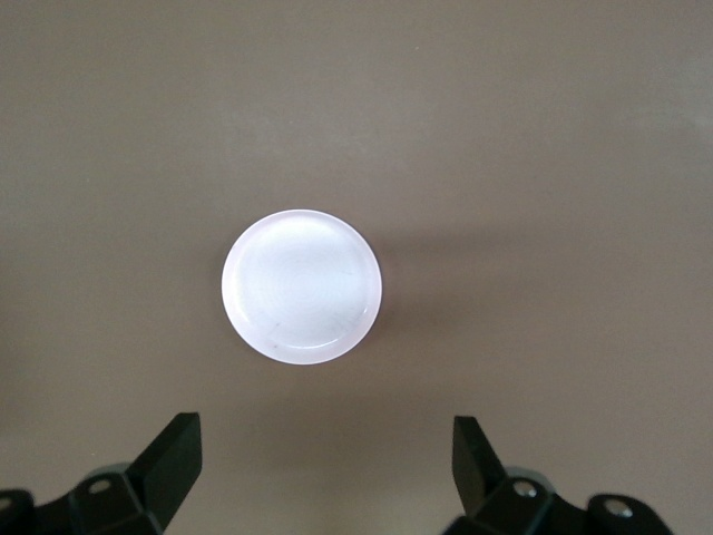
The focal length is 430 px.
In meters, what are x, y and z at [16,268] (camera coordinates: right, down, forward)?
(-0.404, -0.002, 0.502)

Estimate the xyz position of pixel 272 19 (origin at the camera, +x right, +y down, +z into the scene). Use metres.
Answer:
(-0.094, -0.271, 0.465)

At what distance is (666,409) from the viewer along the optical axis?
0.555 m

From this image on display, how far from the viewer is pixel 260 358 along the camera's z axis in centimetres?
53.1

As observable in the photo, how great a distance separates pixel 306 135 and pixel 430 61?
16.0 centimetres

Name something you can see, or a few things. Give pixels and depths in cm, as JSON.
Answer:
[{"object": "round pink plate", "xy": [303, 287], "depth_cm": 51.7}]

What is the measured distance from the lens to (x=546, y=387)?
54.7 centimetres

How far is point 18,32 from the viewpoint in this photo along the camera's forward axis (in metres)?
0.460

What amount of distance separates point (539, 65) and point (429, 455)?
0.490m

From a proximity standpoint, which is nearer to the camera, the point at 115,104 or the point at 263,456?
the point at 115,104

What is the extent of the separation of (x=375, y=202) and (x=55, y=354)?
43.2cm

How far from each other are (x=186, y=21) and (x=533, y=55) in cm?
38.3

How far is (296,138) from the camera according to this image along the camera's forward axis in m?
0.488

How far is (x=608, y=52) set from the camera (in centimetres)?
48.0

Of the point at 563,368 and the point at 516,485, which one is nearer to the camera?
the point at 516,485

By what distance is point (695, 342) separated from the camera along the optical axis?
1.779 feet

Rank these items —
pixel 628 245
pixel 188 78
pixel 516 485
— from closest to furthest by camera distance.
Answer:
1. pixel 516 485
2. pixel 188 78
3. pixel 628 245

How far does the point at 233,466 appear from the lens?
0.554m
